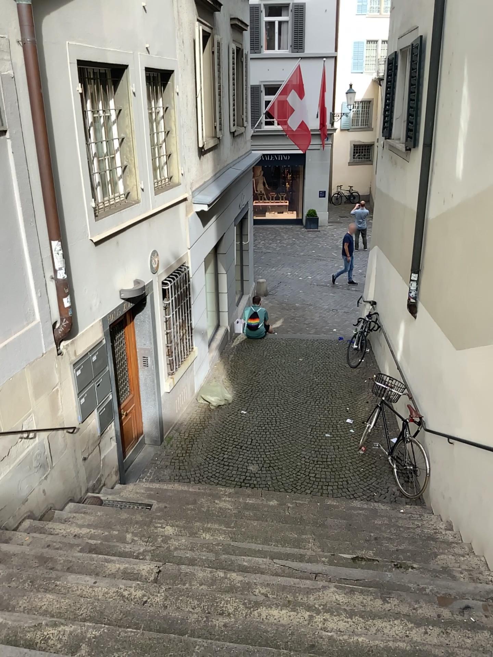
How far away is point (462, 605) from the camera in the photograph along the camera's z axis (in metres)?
3.18

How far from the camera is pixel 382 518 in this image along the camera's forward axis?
16.1ft

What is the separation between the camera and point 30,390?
431cm

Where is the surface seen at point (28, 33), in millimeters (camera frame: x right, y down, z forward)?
(-1543, -2047, 3891)

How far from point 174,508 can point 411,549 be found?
2049 millimetres

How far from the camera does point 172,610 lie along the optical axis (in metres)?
2.83

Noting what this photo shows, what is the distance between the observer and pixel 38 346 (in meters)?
4.38

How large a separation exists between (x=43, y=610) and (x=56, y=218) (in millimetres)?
2870

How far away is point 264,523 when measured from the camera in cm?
462

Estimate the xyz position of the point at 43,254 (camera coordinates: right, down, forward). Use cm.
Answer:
(-158, -53, 428)

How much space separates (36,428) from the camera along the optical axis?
14.4 feet

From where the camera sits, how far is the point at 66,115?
4516mm

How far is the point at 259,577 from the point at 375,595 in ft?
2.30

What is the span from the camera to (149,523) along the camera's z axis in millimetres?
4473

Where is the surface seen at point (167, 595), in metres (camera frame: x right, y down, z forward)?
(-0.44, 1.52, 3.04)
